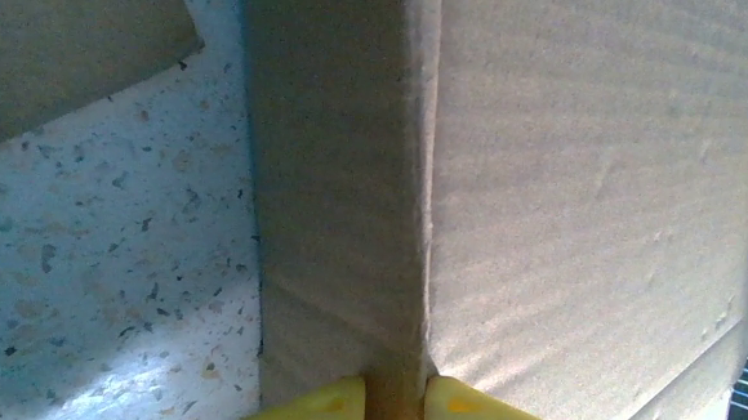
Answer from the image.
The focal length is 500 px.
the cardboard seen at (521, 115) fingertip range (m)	0.064
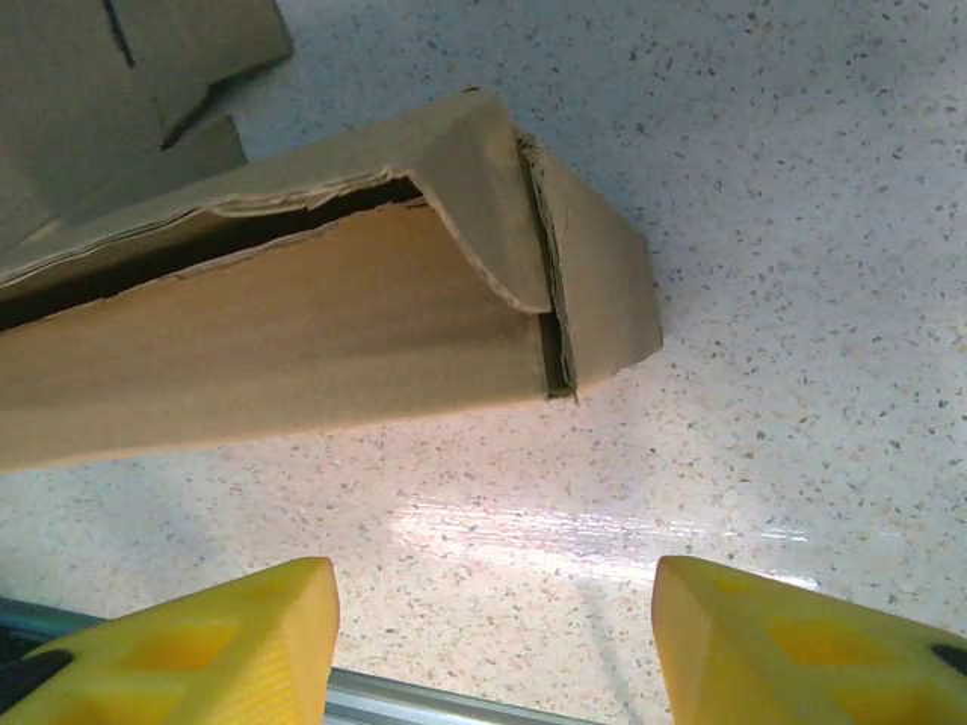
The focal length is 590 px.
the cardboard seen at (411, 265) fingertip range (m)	0.062
